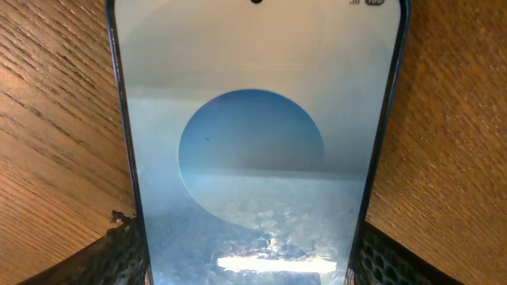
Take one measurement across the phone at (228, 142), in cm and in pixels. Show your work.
Real size ≈ 7.3 cm
Endpoints: (126, 142), (381, 142)
Size in pixels = 381 − 126 = 255 px
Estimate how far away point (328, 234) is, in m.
0.09
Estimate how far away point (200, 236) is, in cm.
8.7
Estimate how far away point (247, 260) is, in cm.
9.1
